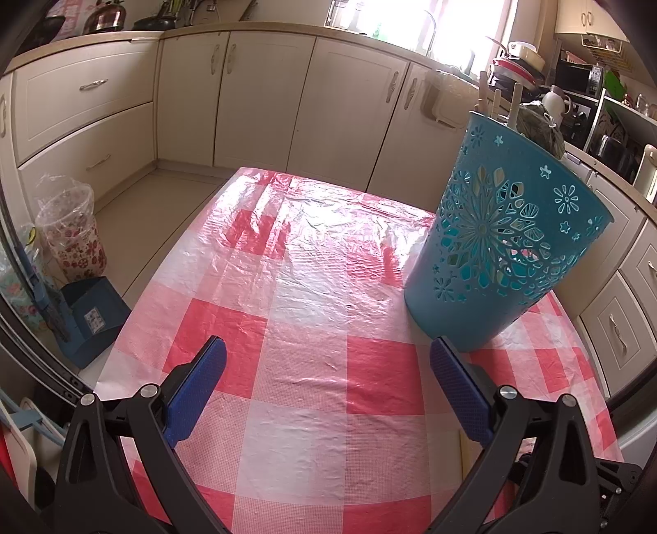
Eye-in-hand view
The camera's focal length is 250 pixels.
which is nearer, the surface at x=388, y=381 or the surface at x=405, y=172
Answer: surface at x=388, y=381
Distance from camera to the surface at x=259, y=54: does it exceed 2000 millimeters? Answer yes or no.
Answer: No
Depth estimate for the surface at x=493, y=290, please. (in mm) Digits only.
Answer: 132
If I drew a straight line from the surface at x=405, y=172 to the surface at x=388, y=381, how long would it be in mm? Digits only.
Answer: 1026
